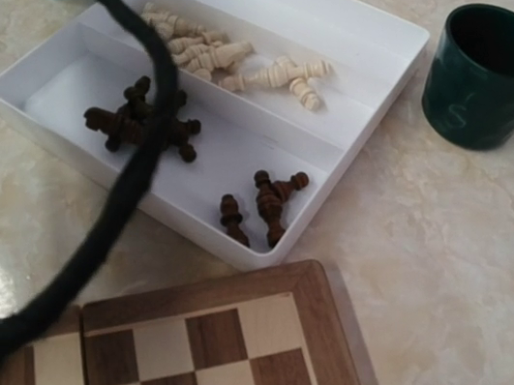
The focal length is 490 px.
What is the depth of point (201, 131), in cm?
37.1
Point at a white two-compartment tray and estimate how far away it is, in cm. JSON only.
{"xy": [80, 70], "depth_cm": 40.0}
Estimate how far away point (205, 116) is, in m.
0.38
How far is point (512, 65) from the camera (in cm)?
38.0
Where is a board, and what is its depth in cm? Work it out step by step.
Pixel: (242, 357)
Edges: (87, 380), (348, 349)
Size in the image = sqrt((348 - 87)^2 + (380 - 349)^2) = 263 px
Physical size ≈ 14.4 cm
Distance from the camera = focal length * physical size / size in the image = 490 * 14.4 / 263 = 26.8 cm
